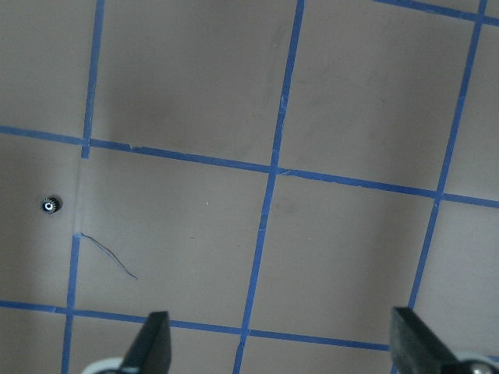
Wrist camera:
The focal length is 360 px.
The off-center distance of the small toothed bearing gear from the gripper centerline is 272 mm to the left.
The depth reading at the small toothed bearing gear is 470 mm.
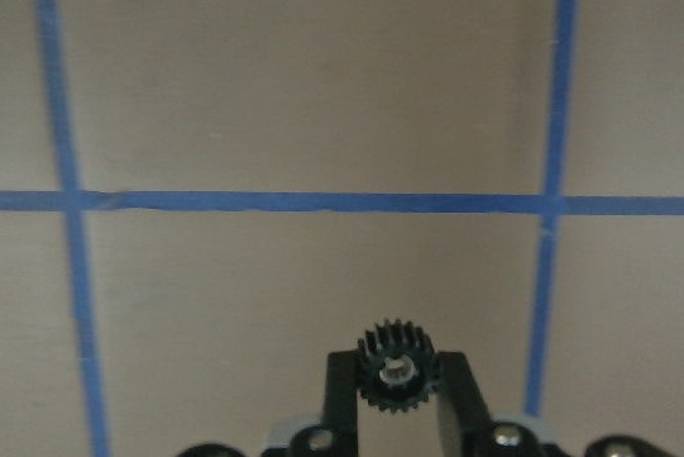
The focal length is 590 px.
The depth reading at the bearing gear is 151 mm.
